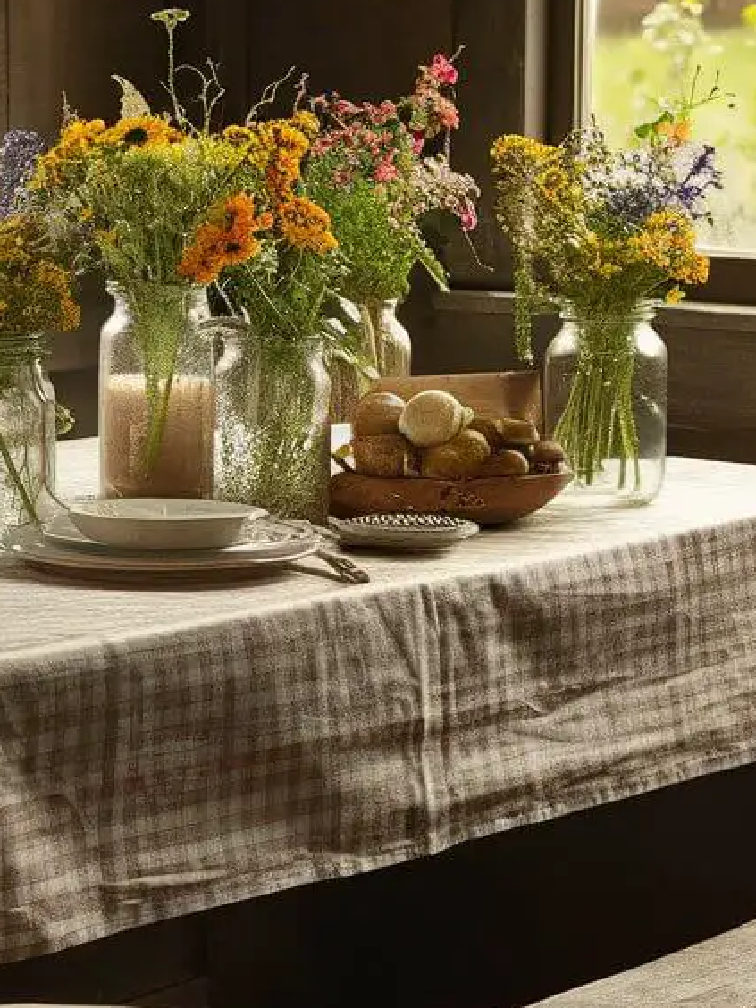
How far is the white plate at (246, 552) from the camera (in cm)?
488.5
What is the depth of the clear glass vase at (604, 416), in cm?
573.5
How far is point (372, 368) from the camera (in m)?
5.858
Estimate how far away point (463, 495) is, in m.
5.352
